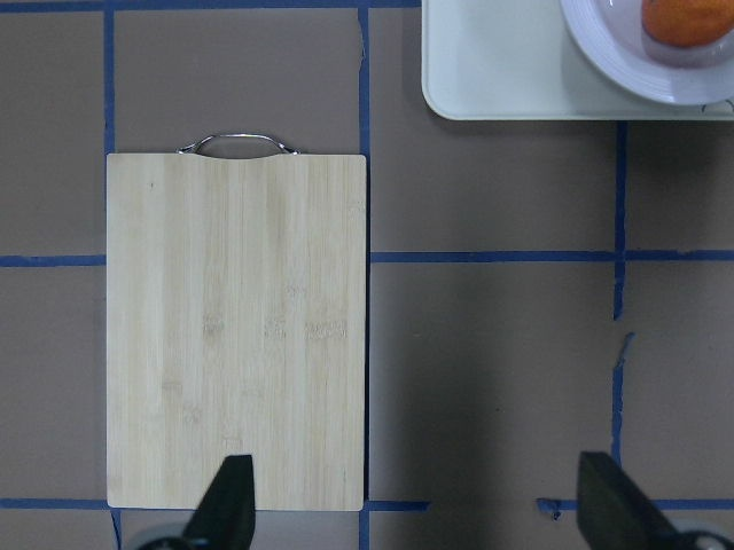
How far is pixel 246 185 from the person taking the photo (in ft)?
1.604

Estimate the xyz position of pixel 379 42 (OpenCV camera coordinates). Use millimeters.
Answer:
(8, -217, 493)

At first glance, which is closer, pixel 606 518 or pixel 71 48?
pixel 606 518

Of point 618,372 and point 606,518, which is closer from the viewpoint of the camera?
point 606,518

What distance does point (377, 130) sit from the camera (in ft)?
1.626

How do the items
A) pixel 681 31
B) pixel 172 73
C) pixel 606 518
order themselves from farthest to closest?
pixel 172 73
pixel 681 31
pixel 606 518

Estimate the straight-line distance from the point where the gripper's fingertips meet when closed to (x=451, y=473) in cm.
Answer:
37.5

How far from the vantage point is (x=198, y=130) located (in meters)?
0.497

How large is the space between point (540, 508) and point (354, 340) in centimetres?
23.9

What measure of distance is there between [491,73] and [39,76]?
1.383ft

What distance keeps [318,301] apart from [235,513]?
1.203 feet

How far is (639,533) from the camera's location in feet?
0.365

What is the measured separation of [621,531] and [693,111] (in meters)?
0.490

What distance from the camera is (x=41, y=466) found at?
509mm

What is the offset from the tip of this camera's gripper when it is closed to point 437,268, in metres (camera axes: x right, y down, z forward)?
(0.051, -0.065, 0.339)

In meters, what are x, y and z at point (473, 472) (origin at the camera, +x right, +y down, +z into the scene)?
(0.098, 0.186, 0.505)

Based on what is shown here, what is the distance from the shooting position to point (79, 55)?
1.626 feet

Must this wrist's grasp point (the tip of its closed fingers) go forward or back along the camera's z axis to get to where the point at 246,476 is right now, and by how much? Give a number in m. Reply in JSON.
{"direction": "back", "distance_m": 0.022}

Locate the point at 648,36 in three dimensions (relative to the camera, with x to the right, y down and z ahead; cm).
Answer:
(24.8, -21.5, 47.2)

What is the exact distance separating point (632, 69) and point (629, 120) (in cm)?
4.8

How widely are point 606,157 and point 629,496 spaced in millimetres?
440

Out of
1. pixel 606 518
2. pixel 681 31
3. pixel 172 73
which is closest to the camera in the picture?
pixel 606 518

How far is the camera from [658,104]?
1.606 feet

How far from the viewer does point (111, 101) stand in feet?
1.629

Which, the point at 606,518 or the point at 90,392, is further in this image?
the point at 90,392

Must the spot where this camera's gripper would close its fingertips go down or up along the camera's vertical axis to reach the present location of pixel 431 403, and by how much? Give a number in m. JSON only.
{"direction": "down", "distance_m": 0.063}

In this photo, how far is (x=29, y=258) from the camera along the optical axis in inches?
19.77
